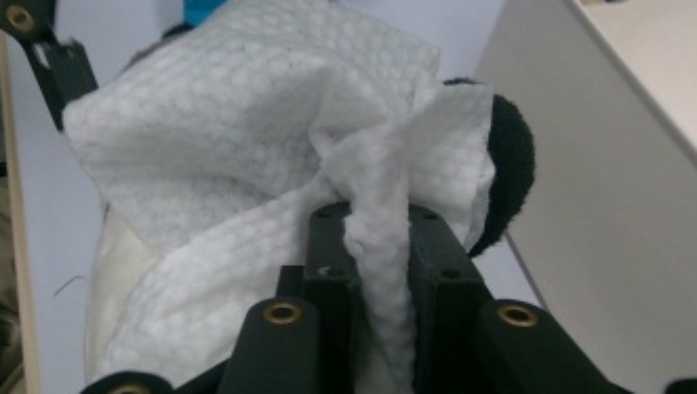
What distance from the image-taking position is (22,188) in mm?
290

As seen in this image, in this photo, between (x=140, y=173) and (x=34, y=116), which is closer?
(x=140, y=173)

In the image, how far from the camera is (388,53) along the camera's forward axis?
4.93 inches

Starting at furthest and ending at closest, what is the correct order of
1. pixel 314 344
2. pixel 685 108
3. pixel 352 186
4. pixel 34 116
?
1. pixel 685 108
2. pixel 34 116
3. pixel 352 186
4. pixel 314 344

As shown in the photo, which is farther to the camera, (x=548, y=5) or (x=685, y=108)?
(x=685, y=108)

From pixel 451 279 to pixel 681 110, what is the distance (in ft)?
1.262

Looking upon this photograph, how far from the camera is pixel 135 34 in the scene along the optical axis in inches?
14.69

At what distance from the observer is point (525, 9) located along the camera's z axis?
0.833 feet

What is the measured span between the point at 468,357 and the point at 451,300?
1.0 cm

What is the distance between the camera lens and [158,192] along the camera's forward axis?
116mm

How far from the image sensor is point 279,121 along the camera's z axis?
103mm

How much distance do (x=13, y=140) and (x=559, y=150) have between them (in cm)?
35.1

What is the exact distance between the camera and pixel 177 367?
0.300 ft

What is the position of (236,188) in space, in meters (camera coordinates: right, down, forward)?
(-0.031, -0.002, 0.124)

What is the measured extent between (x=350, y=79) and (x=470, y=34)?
1.213ft

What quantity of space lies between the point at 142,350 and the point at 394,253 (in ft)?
0.185

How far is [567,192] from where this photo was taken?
248 mm

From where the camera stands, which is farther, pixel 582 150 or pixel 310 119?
pixel 582 150

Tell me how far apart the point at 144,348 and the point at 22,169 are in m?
0.273

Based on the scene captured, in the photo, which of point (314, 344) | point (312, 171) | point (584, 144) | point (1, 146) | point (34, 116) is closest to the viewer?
point (314, 344)

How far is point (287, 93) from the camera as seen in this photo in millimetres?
97

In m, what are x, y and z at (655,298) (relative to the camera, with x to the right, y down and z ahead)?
(0.137, 0.045, 0.209)

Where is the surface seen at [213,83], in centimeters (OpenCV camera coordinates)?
(-2.8, -2.4, 9.5)
